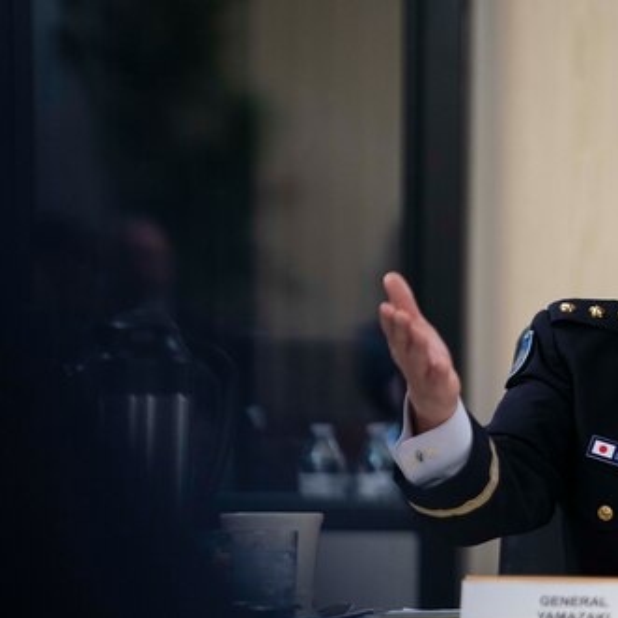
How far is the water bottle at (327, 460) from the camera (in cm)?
889.3
